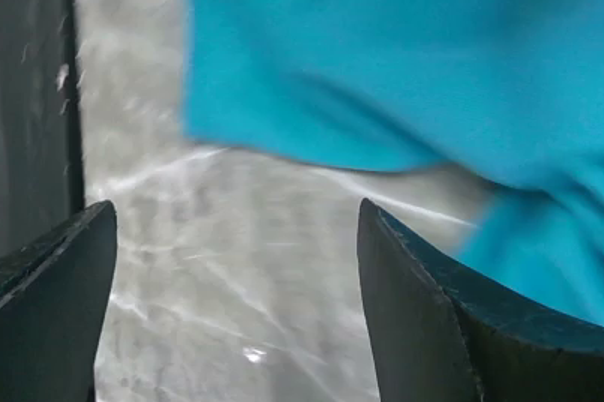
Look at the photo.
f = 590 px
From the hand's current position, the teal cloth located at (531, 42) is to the right.
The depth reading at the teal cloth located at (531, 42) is 7.5 in.
